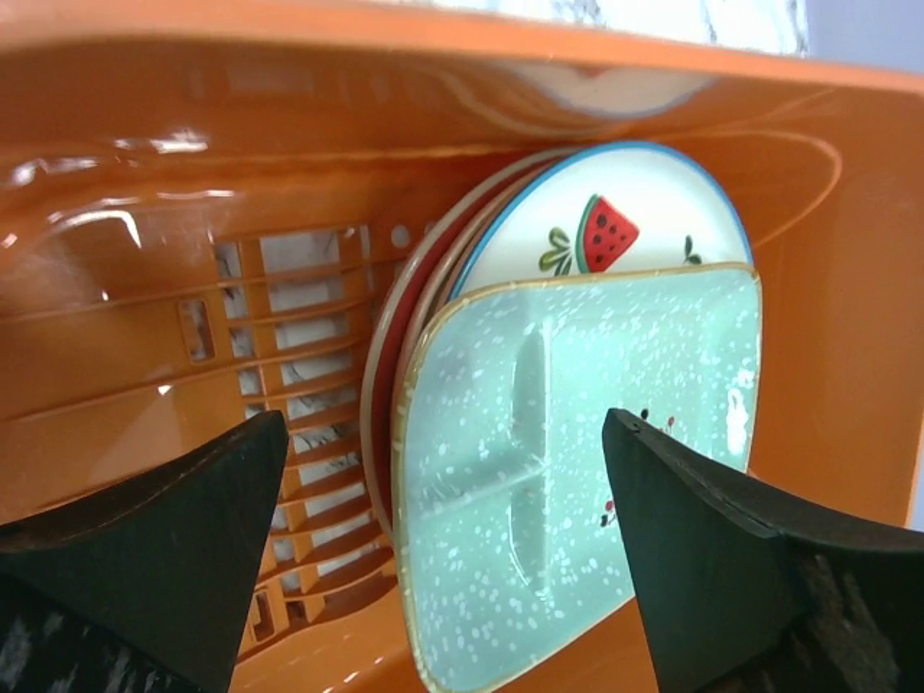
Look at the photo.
range to the glazed mint rectangular dish seen at <511, 555> from gripper tips: 7.9 cm
